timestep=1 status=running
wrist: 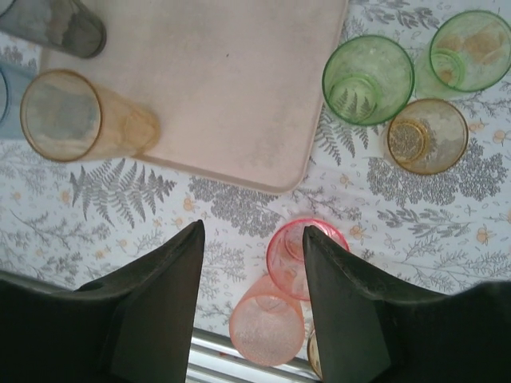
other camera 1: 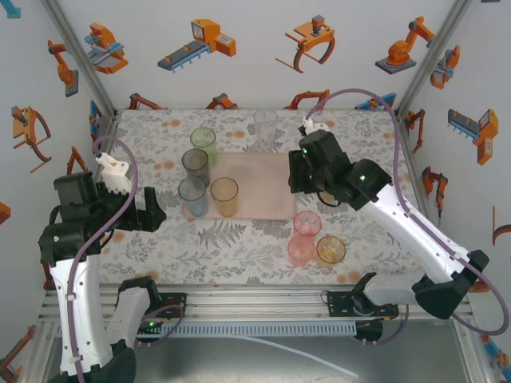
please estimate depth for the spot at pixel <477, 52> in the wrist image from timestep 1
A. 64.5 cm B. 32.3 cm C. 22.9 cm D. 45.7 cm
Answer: B
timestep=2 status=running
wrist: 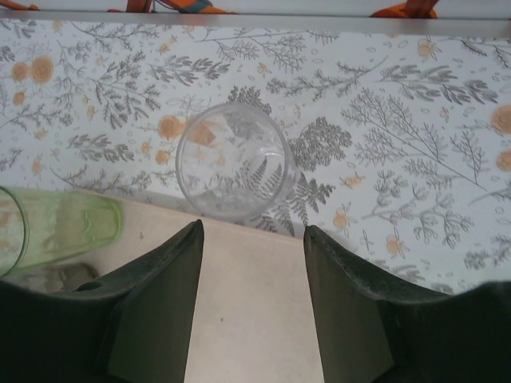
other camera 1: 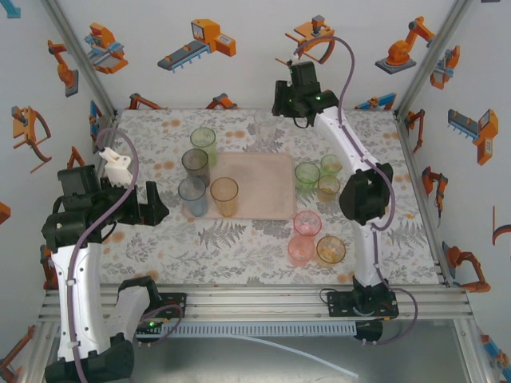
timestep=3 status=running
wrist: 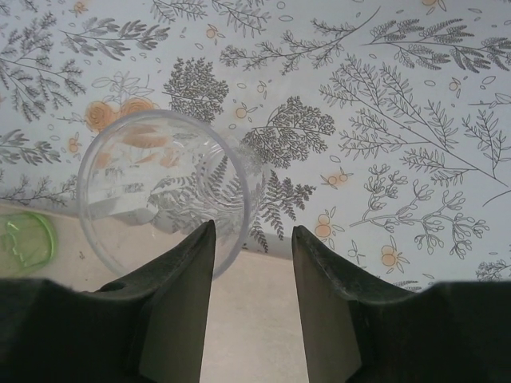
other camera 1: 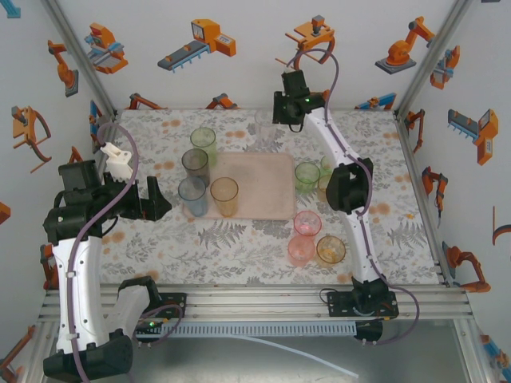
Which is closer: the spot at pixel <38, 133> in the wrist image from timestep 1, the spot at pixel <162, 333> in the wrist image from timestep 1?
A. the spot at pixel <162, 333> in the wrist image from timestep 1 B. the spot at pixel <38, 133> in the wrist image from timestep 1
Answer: A
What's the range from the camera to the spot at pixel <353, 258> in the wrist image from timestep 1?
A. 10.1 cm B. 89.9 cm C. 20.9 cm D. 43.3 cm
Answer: A
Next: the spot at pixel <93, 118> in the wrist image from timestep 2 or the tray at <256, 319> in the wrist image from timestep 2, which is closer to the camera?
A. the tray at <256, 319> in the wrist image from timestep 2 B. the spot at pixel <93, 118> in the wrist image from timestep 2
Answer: A
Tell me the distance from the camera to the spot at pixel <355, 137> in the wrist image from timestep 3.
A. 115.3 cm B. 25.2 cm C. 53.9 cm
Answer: B
